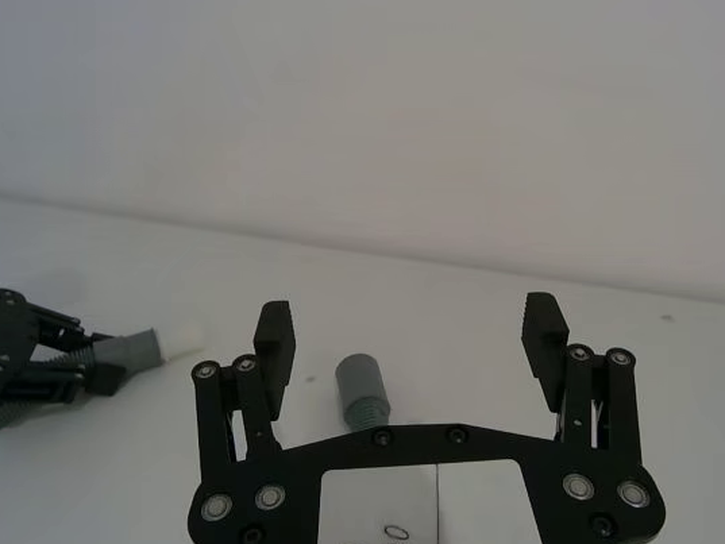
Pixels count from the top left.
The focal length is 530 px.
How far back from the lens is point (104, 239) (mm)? It's about 482 mm away.
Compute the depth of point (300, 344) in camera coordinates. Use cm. Estimated at 37.2 cm.
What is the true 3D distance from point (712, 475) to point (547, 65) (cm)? Best guess: 27.3 cm.
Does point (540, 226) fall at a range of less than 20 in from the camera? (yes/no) yes
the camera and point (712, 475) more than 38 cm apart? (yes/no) no
